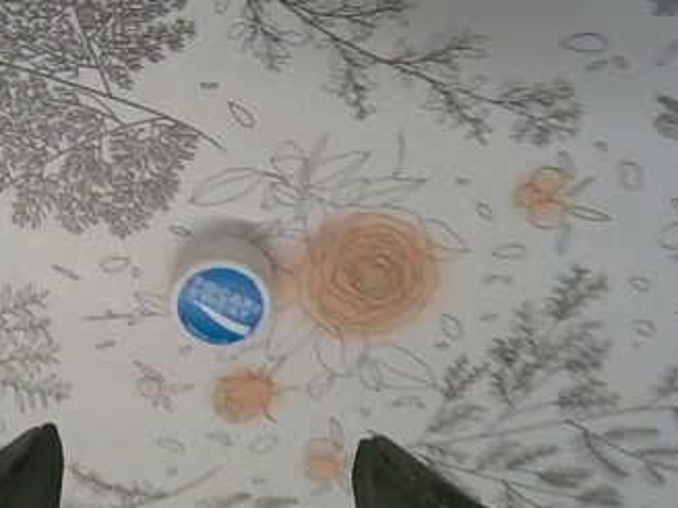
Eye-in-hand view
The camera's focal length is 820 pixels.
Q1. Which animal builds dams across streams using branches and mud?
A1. The beaver

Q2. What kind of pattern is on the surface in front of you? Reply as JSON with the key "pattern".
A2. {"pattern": "floral"}

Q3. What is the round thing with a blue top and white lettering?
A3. A Pocari Sweat bottle cap

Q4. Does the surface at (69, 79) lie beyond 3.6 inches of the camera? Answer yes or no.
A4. Yes

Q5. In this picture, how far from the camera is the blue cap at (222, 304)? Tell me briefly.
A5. Around 8.8 inches.

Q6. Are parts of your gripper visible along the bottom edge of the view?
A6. Yes, two dark parts of the gripper can be seen at the bottom edge.

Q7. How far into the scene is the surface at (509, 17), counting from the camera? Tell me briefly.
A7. Approximately 8.5 inches.

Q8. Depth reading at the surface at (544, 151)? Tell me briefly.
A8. About 9.1 inches.

